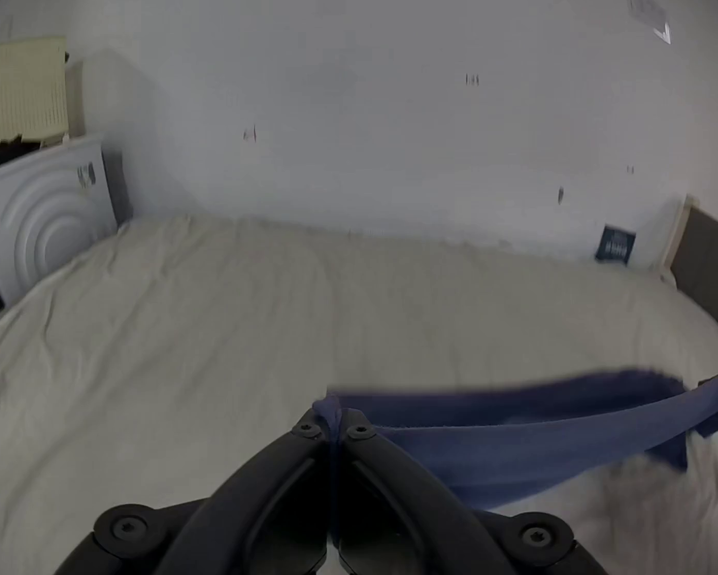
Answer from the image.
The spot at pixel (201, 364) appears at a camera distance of 35 cm.
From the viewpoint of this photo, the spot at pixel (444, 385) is 36 cm away.
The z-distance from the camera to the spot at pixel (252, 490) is 6 cm.
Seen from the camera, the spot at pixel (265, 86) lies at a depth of 70 cm.
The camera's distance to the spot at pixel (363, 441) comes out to 8 cm.
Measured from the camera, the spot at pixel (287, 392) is 33 cm away.
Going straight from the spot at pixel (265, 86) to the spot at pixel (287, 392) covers 83 cm.
